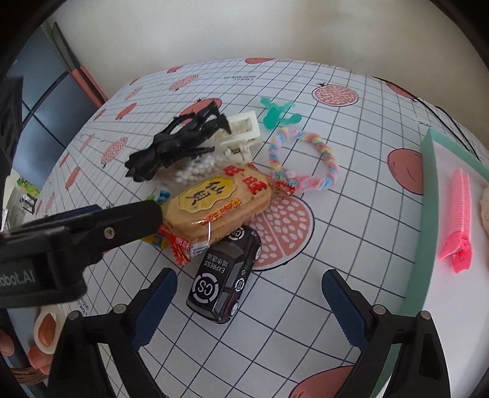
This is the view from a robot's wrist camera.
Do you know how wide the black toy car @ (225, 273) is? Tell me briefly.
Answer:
The black toy car @ (225, 273) measures 3.0 cm across.
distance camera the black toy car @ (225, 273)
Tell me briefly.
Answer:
The estimated depth of the black toy car @ (225, 273) from the camera is 10.4 cm.
